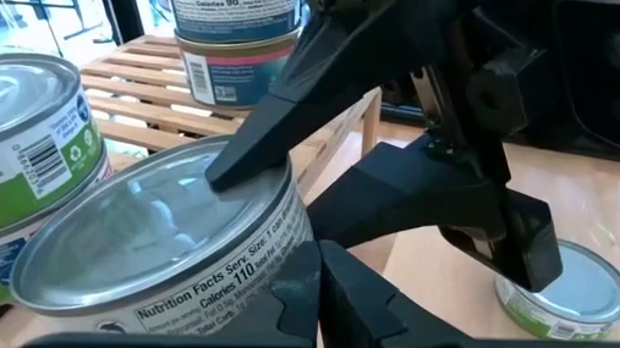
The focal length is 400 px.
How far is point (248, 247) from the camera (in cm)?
9.7
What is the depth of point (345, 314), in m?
0.075
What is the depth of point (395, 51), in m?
0.113
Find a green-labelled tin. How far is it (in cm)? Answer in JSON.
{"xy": [572, 313], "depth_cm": 27.7}
